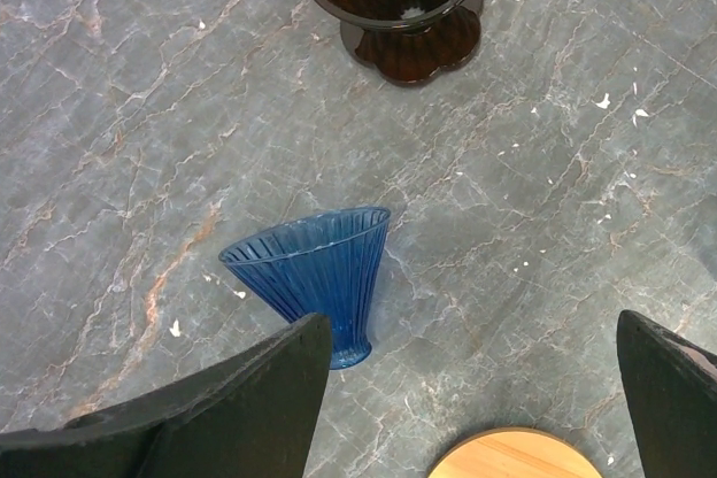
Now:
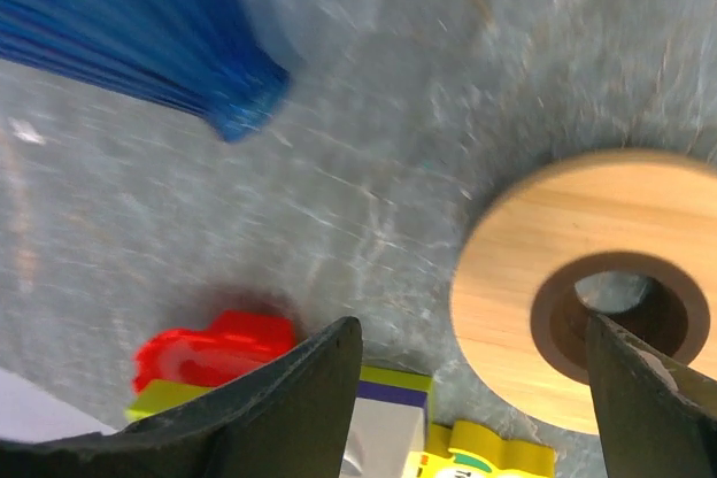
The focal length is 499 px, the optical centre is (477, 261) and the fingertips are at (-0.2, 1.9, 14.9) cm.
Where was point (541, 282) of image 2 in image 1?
out of view
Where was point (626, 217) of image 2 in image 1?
[531, 465]
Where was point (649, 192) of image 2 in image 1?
[545, 453]
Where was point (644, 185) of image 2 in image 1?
[542, 448]
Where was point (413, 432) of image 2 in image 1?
out of view
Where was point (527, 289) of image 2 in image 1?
out of view
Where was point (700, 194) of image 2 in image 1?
[570, 460]
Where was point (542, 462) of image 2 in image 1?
out of view
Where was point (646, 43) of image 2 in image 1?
[549, 381]
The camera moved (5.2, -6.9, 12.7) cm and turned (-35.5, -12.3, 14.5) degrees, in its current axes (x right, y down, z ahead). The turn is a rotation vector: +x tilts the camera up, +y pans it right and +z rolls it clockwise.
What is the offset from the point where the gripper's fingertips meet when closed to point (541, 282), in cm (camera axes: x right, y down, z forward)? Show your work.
Match in image 1: out of view, so can't triangulate
Depth by eye ≈ 17.0 cm
Right of the camera = (x - centre x) * depth / focal length = (541 - 477) * 17.0 / 499 = 2.2 cm
Down from the camera = (y - centre y) * depth / focal length = (282 - 261) * 17.0 / 499 = 0.7 cm
From the fingertips = (right, down, depth) - fingertips = (2.2, 0.7, 17.0) - (-0.2, 1.9, 14.9) = (2.4, -1.2, 2.1) cm
Between the fingers? no
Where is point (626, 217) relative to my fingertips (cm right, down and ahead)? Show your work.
Match in image 1: (531, 465)
Lens distortion: small
Without the rotation = (531, 465) rotated by (35.5, 12.3, -14.5) degrees = (652, 113)
Parallax in y = 113 - 217 = -104 px
Pixels from centre = 113 - 261 = -148 px
Depth = (focal length * move down - pixels from centre * move ahead) / parallax = (499 * (-6.9) - (-148) * 12.7) / (-104) = (-3443.1 - (-1879.6)) / (-104) = -1563.5 / (-104) = 15.0 cm
Right of the camera = (x - centre x) * depth / focal length = (626 - 477) * 15.0 / 499 = 4.5 cm
Down from the camera = (y - centre y) * depth / focal length = (217 - 261) * 15.0 / 499 = -1.3 cm
From the fingertips = (right, down, depth) - fingertips = (4.5, -1.3, 15.0) - (-0.2, 1.9, 14.9) = (4.7, -3.2, 0.1) cm
Between the fingers? no
